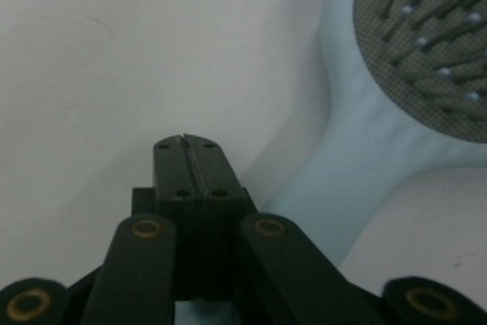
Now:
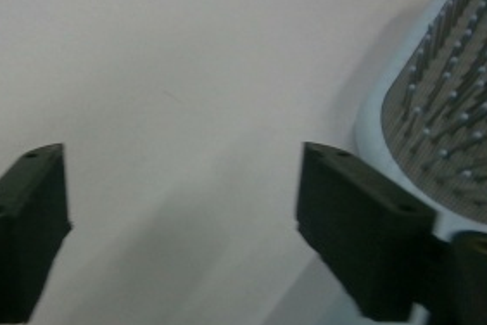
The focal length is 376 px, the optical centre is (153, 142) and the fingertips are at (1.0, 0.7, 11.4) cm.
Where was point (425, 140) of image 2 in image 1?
[404, 25]
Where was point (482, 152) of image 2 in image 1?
[473, 45]
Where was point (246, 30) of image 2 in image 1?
out of view
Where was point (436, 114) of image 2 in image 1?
out of view
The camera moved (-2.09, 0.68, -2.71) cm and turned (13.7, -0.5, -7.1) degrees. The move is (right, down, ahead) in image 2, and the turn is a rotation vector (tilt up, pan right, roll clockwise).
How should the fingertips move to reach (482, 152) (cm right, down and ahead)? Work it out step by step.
Match in image 1: (473, 45)
Lens distortion: small
Corrected for the turn = (473, 45) rotated by (-13.7, 0.5, 7.1) degrees = (476, 176)
Parallax in y = 176 − 152 = 24 px
Pixels from centre = 176 − 142 = 34 px
Depth = (focal length × move down − pixels from centre × move ahead) ÷ parallax = (376 × 0.68 − 34 × (-2.71)) ÷ 24 = (255.68 − (-92.14)) ÷ 24 = 347.82 ÷ 24 = 14.5 cm
Right of the camera = (x − centre x) × depth ÷ focal length = (482 − 153) × 14.5 ÷ 376 = 12.7 cm
Down from the camera = (y − centre y) × depth ÷ focal length = (152 − 142) × 14.5 ÷ 376 = 0.4 cm
Offset = (right, down, depth) − fingertips = (12.7, 0.4, 14.5) − (1.0, 0.7, 11.4) = (11.7, -0.3, 3.1) cm
Is that point where the fingertips would close? no
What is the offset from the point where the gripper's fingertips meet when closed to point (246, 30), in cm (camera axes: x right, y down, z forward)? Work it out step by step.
Match in image 1: out of view, so can't triangulate
Estimated depth ≈ 17.8 cm
Right of the camera = (x − centre x) × depth ÷ focal length = (246 − 153) × 17.8 ÷ 376 = 4.4 cm
Down from the camera = (y − centre y) × depth ÷ focal length = (30 − 142) × 17.8 ÷ 376 = -5.3 cm
Offset = (right, down, depth) − fingertips = (4.4, -5.3, 17.8) − (1.0, 0.7, 11.4) = (3.4, -6.0, 6.4) cm
Is that point where the fingertips would close? no
